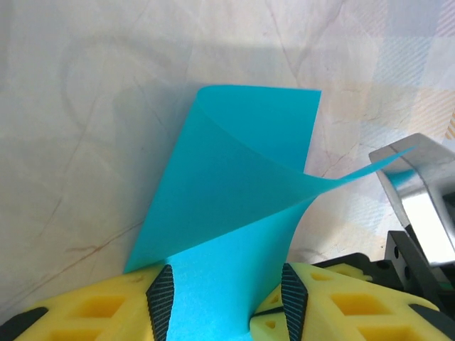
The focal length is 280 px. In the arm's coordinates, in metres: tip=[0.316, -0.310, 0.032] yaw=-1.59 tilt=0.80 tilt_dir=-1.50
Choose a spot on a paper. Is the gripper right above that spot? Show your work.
Paper: at (232, 179)
Going straight down, the gripper lands at: (197, 257)
Error right in the picture ≈ 0.014 m
Error up in the picture ≈ 0.028 m
Picture right, in the arm's axes = (cos(yaw), sin(yaw)) = (cos(-1.59), sin(-1.59)) = (-0.019, -1.000)
Picture up, in the arm's axes = (-sin(yaw), cos(yaw)) = (1.000, -0.019)
Move = error right × picture right + error up × picture up = 0.014 × (-0.019, -1.000) + 0.028 × (1.000, -0.019) = (0.028, -0.015) m
New position = tip + move = (0.316, -0.310) + (0.028, -0.015) = (0.344, -0.325) m
Length of the move = √(0.028² + (-0.015)²) = 0.032 m
Lined up (within 0.02 m)? 0.032 ≥ 0.02, so no
